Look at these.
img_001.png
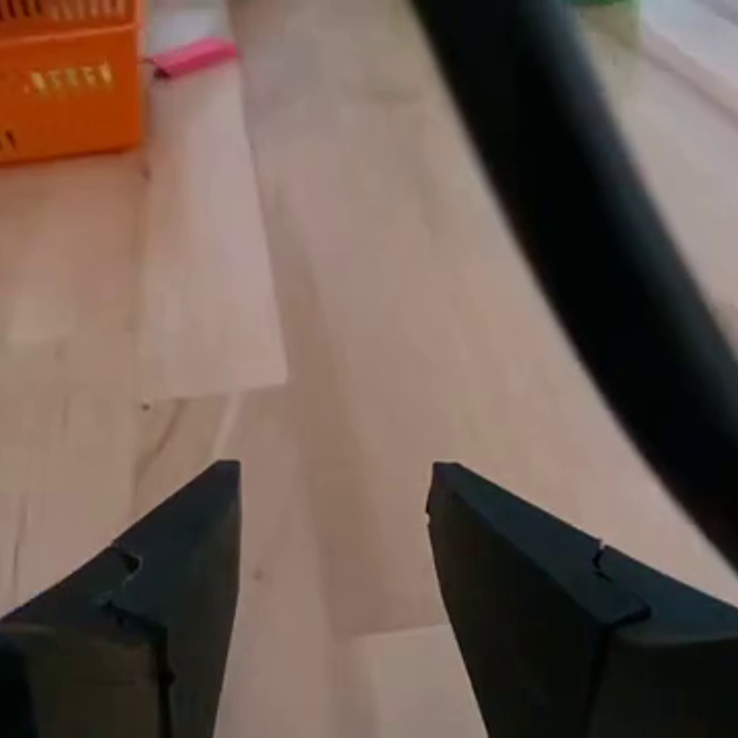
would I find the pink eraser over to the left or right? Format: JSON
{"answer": "left"}

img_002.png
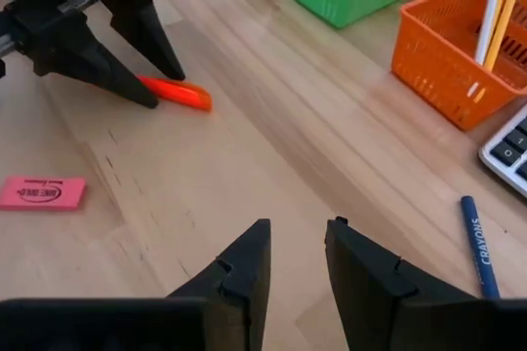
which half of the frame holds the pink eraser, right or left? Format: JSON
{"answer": "left"}

